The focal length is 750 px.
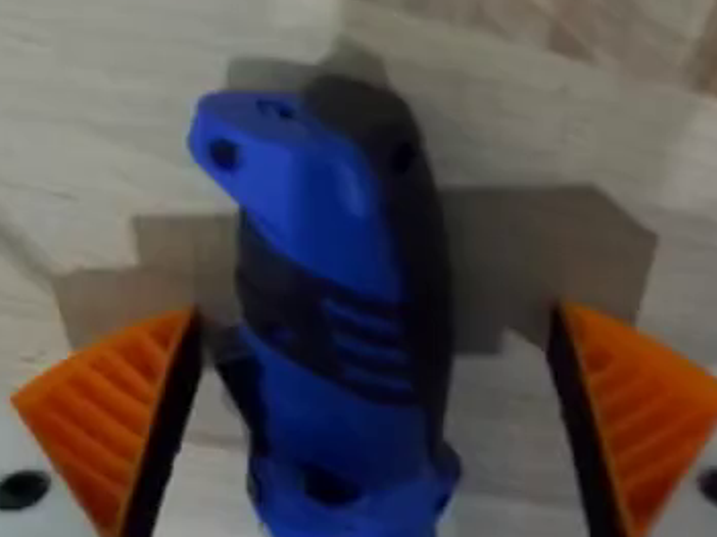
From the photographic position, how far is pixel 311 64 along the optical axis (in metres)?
0.162

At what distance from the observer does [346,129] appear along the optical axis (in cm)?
15.3

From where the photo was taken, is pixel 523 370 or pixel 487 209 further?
pixel 523 370

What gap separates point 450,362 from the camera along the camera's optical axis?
0.177m

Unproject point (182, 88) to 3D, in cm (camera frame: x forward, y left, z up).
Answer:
(16.4, 3.8, 3.9)

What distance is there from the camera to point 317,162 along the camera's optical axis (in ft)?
0.444

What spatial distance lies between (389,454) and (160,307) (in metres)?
0.071

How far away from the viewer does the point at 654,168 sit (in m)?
0.177

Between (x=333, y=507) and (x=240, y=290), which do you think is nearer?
(x=240, y=290)

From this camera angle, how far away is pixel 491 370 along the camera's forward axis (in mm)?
210

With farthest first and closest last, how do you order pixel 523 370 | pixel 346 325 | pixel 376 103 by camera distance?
1. pixel 523 370
2. pixel 376 103
3. pixel 346 325

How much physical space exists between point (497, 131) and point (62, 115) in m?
0.097

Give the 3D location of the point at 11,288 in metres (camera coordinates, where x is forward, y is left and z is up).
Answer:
(0.192, 0.089, -0.005)

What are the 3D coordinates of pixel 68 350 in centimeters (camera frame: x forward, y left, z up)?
(20.2, 7.9, -2.2)

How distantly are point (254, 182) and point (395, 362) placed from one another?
0.049 meters

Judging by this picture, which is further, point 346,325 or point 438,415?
point 438,415

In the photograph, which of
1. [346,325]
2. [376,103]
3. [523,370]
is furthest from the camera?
[523,370]

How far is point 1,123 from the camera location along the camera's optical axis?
0.550ft

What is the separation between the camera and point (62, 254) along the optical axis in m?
0.186

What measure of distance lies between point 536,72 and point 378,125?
3.7 centimetres

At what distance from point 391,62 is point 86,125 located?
69 mm

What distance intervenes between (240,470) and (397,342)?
3.84 inches

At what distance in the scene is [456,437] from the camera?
0.224 metres
